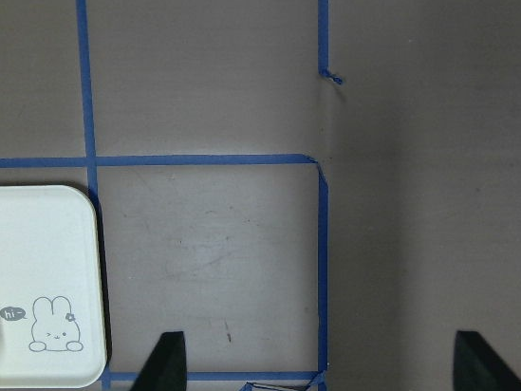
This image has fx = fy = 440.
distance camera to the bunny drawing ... 48 centimetres
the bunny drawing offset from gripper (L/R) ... 27 centimetres to the left
